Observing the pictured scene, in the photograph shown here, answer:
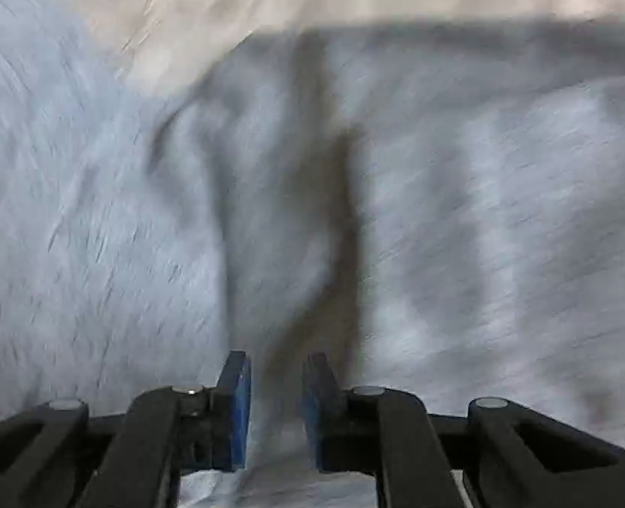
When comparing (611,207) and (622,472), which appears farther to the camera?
(611,207)

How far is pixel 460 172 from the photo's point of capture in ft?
0.61

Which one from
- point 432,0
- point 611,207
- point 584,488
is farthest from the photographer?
point 432,0

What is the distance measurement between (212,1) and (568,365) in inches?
11.44

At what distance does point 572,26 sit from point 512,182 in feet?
0.28

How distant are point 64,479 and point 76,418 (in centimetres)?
1.2

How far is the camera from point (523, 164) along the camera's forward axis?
178mm

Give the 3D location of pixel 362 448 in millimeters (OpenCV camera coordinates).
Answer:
(9, 34, 94)

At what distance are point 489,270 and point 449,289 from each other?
0.01m

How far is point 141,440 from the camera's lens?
7.6cm

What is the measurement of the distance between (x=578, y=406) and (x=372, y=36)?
18.1 centimetres

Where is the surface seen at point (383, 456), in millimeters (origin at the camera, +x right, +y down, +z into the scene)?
(10, 29, 76)

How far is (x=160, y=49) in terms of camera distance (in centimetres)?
32.1

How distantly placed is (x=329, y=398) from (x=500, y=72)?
0.524ft

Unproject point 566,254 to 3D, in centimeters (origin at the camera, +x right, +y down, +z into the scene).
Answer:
(8.0, 0.1, 16.3)

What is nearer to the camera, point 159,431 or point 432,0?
point 159,431

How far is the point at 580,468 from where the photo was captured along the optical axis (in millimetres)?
72

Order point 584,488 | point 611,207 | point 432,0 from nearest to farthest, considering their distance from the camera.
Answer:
point 584,488 < point 611,207 < point 432,0

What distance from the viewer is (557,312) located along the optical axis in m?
0.16

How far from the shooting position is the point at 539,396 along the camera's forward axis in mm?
152

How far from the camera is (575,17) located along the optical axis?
0.672ft

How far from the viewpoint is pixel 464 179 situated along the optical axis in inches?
7.27
